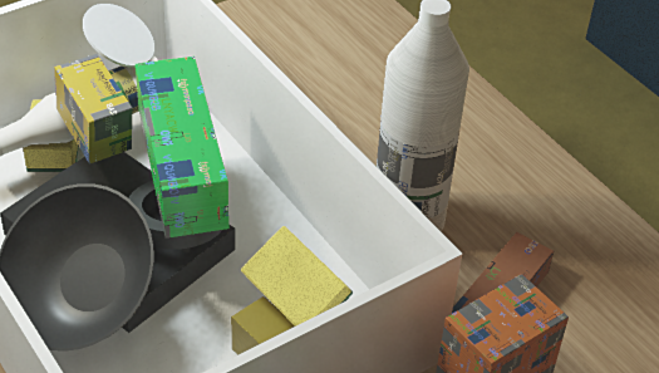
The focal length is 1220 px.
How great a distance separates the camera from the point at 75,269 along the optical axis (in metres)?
1.32

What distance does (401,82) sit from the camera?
127.7cm

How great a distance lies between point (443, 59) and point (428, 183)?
165 millimetres

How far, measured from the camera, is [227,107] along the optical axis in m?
1.52

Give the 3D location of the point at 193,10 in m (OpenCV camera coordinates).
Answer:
(-0.167, -0.216, 1.499)

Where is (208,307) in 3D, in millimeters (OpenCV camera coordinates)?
(-133, 133, 1348)

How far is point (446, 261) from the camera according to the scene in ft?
3.90

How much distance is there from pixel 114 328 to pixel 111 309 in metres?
0.05

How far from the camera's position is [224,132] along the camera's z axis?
1.55 metres

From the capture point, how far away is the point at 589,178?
152.6 centimetres

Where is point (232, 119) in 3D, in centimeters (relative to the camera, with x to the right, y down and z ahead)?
(-12.1, -8.3, 152.5)

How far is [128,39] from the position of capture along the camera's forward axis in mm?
1472

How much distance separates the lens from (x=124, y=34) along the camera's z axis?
1473mm

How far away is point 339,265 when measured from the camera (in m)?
1.40

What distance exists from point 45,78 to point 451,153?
53.5 cm
